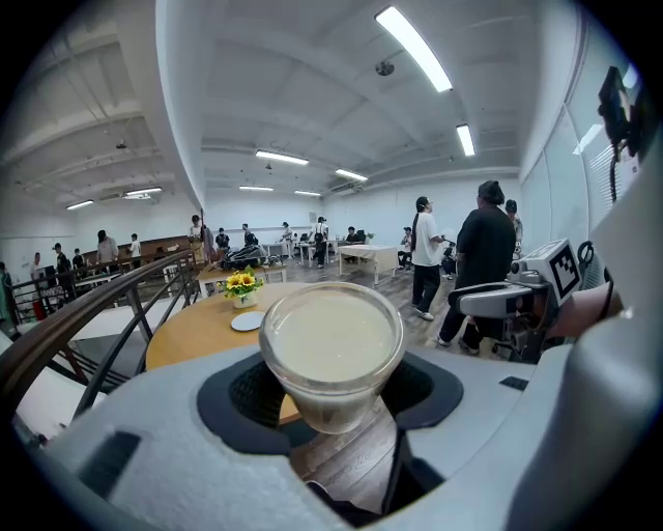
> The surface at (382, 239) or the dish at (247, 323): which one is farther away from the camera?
The surface at (382, 239).
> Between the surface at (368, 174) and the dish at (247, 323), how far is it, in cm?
576.7 centimeters.
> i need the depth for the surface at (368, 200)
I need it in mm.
5689 millimeters.
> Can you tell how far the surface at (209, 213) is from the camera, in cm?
468.2 centimeters.
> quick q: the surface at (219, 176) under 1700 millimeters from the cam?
No.
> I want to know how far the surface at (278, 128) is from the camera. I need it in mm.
2758 millimeters.
